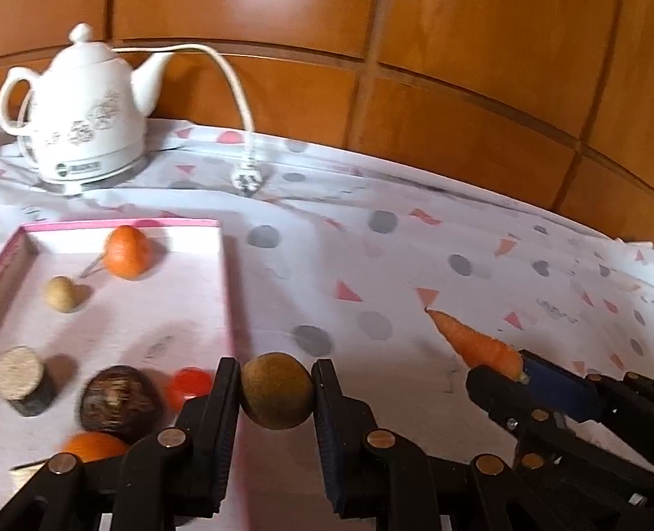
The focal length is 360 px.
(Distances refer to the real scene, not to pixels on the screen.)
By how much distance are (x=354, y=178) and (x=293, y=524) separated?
0.412 metres

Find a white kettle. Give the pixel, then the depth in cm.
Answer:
(87, 116), 29.7 cm

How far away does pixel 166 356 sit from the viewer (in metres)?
0.206

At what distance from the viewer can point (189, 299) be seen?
24.8 cm

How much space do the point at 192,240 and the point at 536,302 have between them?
1.218ft

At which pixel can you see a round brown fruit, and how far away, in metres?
(278,390), 0.103 metres

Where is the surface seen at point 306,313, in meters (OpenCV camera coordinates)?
(-0.015, 0.035, 0.266)

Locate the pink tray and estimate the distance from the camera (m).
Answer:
(188,294), 0.252 m

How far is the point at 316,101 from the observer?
0.465 m

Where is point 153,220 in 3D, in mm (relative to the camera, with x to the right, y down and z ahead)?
(-140, -38, 270)

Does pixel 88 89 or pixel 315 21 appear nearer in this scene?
pixel 88 89

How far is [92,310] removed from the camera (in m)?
0.216

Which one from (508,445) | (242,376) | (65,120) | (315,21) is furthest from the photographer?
(315,21)

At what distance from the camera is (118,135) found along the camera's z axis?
335 millimetres

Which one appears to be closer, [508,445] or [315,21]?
[508,445]

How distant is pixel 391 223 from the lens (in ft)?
1.263

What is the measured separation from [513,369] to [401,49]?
43.0cm

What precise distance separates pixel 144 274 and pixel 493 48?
0.515 meters

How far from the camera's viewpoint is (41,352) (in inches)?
6.96

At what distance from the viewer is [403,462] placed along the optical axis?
0.232 ft
